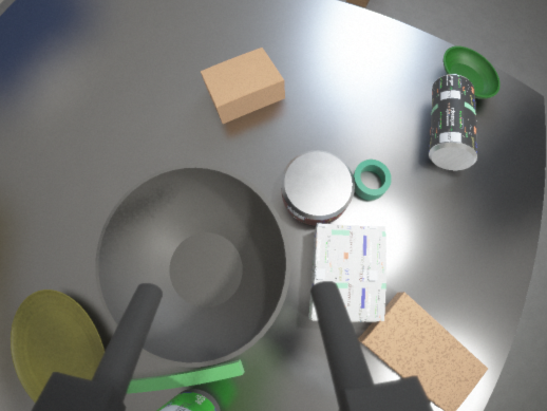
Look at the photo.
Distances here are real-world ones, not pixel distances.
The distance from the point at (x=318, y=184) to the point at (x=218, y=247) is 138 millimeters.
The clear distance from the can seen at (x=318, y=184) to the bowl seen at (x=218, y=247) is 31 millimeters.
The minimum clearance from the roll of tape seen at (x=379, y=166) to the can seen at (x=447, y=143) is 62 millimeters.
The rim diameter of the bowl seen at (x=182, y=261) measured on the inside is 192 millimeters.
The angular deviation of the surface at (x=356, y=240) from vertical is 90°.
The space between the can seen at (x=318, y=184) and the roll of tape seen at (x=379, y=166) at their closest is 4 millimeters.
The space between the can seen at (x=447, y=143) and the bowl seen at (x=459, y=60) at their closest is 9 millimeters.
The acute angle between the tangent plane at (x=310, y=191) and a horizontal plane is 0°.
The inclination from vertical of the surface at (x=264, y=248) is 43°.
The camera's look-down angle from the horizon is 73°.
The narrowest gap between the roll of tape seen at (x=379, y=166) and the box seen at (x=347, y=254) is 42 millimeters.
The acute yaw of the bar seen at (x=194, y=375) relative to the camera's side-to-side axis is 18°.
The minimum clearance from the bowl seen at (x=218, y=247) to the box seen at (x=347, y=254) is 32 millimeters.
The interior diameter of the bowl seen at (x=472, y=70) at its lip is 103 millimeters.
